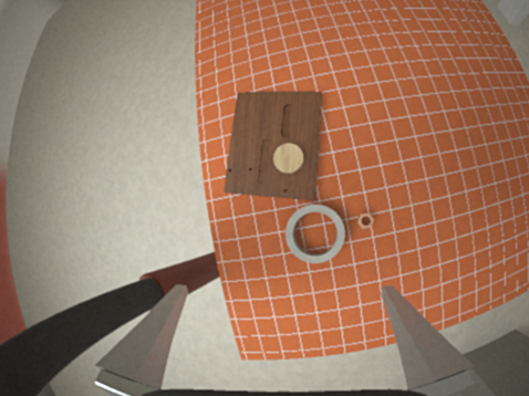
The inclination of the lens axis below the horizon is 75 deg.
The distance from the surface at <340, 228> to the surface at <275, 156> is 17.0cm.
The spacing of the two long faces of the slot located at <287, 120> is 1.9cm.
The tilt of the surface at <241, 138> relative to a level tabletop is 0 deg.
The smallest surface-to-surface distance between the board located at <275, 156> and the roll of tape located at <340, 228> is 0.8cm.
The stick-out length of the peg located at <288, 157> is 0.6cm.
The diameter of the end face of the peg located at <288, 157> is 5.4cm.
